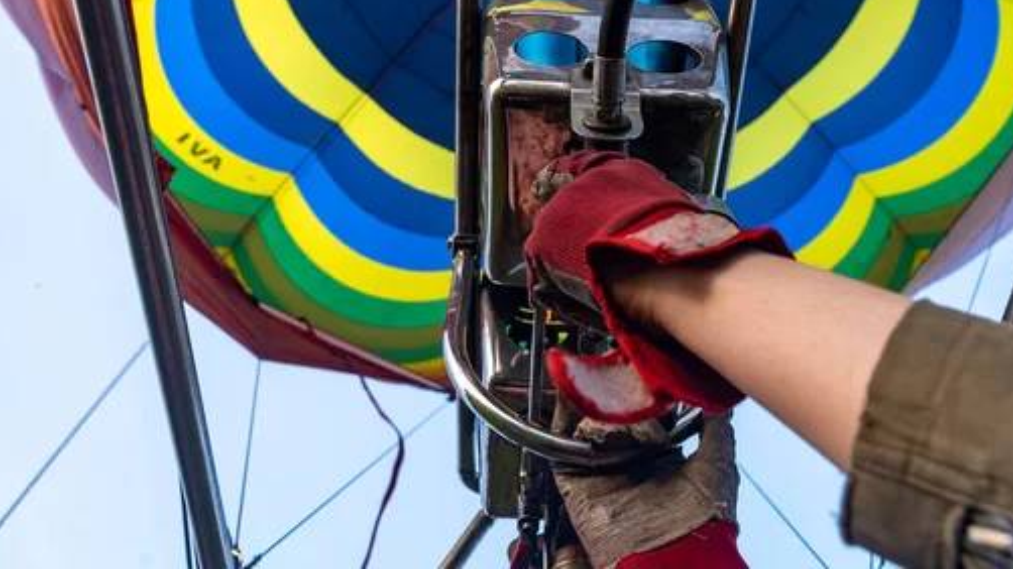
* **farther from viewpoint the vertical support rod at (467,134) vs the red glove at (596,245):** The vertical support rod.
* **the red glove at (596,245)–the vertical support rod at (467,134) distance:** 700 millimeters.
